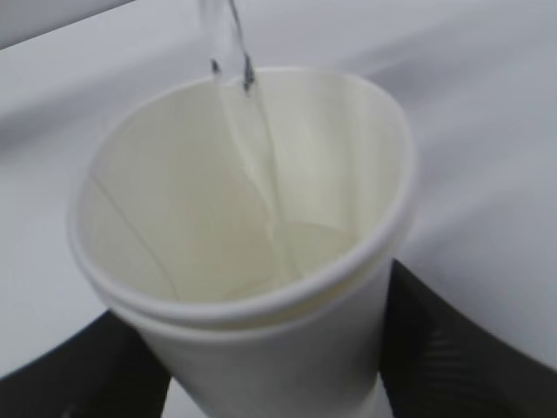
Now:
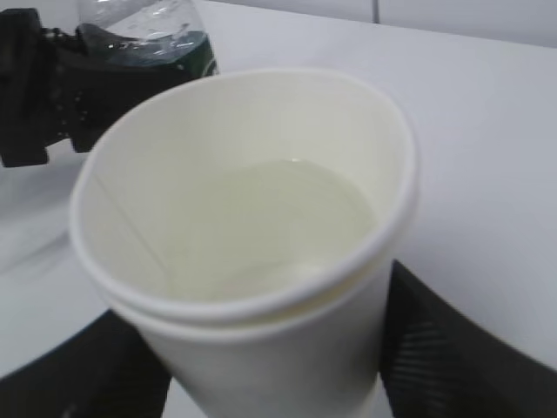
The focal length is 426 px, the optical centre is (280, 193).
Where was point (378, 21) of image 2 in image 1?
out of view
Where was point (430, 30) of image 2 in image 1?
out of view
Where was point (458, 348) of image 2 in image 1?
on the gripper
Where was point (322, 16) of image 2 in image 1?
out of view
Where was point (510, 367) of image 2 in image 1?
on the gripper
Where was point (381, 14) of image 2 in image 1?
out of view
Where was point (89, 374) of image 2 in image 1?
on the gripper
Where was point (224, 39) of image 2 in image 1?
out of view
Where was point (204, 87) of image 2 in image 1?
moved
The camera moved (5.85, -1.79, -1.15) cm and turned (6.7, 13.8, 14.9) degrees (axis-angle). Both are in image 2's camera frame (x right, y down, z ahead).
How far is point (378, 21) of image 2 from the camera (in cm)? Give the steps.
Match in image 1: out of view, so can't triangulate
Depth ≈ 41.4 cm
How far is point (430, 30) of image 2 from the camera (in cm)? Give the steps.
Match in image 1: out of view, so can't triangulate
Depth ≈ 38.1 cm
